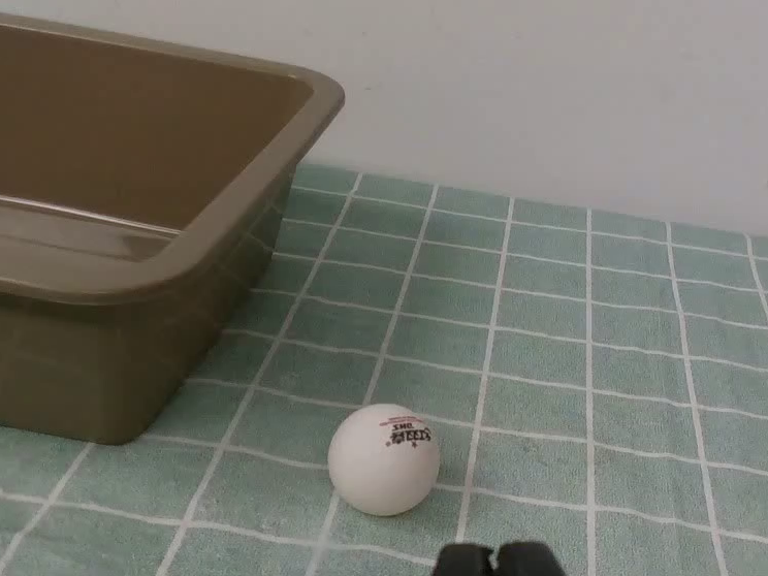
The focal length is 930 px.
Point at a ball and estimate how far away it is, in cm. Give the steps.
Location: (383, 455)
Opposite edges: (328, 459), (439, 459)
Apparent size = 439 - 328 = 111 px
Physical size ≈ 3.9 cm
Depth = focal length * physical size / apparent size = 930 * 3.9 / 111 = 32.7 cm
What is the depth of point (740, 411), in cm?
43.1
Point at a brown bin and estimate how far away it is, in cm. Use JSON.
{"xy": [38, 166], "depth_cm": 49.7}
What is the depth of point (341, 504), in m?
0.349
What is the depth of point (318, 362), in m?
0.421
